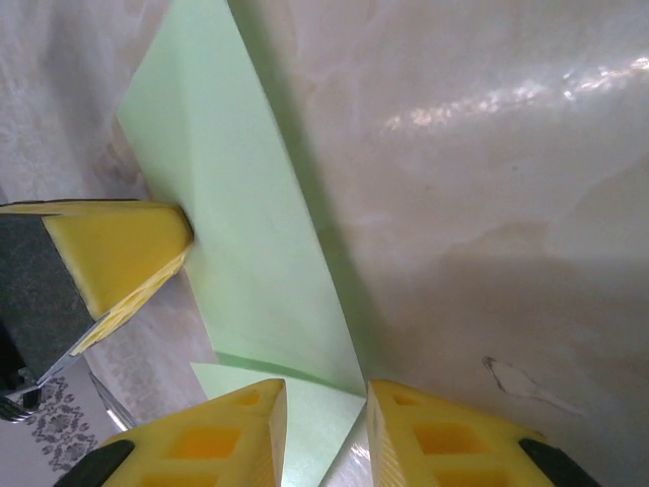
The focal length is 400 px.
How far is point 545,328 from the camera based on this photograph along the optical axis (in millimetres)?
64

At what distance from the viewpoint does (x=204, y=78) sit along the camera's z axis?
0.337 ft

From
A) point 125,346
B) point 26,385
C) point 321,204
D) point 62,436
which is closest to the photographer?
point 321,204

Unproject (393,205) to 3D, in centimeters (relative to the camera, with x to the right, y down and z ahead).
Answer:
(1.3, -0.8, 7.6)

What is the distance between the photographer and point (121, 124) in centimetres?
15.5

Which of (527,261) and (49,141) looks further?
(49,141)

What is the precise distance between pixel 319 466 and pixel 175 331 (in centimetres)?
10.8

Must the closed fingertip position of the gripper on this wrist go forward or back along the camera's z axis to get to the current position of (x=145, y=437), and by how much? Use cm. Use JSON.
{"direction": "back", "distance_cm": 2.8}

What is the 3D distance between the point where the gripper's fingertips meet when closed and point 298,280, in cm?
3.1

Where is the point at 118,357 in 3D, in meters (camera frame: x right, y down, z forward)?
(-0.205, 0.109, 0.392)

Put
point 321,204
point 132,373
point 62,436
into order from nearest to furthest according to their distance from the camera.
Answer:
point 321,204 → point 132,373 → point 62,436

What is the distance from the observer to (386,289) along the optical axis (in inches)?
3.40

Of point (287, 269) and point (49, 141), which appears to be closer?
point (287, 269)

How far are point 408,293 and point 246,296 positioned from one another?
6.6 centimetres

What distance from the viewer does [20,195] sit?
43.9cm

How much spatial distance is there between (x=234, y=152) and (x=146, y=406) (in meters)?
0.365

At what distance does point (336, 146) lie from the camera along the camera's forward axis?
0.081 metres

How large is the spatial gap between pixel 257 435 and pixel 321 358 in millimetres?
49

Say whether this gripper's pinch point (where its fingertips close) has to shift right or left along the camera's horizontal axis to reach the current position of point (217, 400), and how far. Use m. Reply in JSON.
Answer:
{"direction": "left", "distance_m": 0.022}

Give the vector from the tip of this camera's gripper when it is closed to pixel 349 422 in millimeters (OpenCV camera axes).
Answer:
(7, 16, 23)

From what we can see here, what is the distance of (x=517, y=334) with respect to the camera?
68 mm

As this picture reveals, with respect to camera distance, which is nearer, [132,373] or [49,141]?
[49,141]

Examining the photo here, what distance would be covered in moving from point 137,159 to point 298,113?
100 mm

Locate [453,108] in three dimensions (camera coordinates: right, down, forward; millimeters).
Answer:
(20, -21, 61)

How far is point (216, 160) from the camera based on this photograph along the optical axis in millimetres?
113

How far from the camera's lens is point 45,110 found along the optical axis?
0.228m

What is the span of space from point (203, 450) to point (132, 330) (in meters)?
0.253
